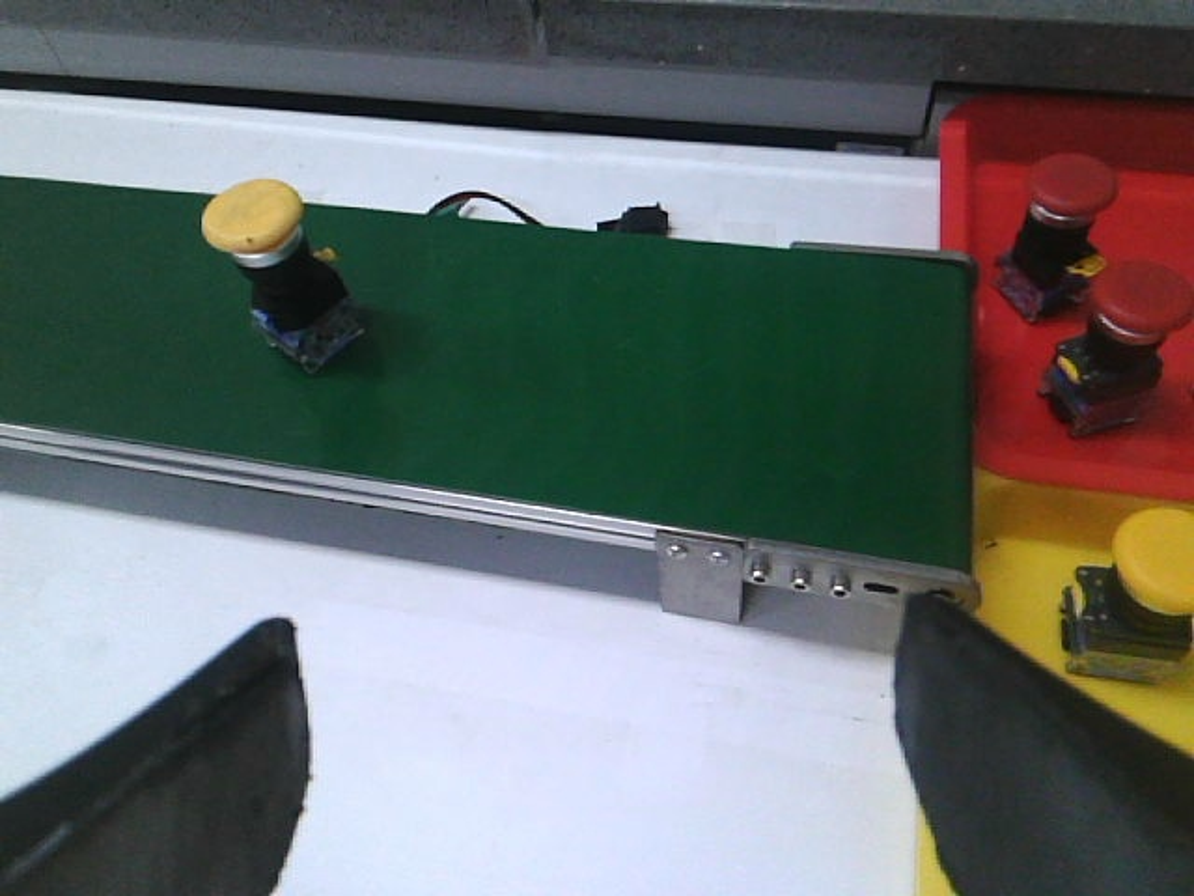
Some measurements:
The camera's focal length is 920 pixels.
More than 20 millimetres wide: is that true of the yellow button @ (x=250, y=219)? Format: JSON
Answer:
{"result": true}
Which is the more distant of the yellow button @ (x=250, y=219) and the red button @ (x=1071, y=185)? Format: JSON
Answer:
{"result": "red button"}
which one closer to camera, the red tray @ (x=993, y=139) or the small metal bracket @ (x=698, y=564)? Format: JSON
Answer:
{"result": "small metal bracket"}
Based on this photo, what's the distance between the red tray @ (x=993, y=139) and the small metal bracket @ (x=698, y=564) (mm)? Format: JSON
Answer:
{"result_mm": 330}
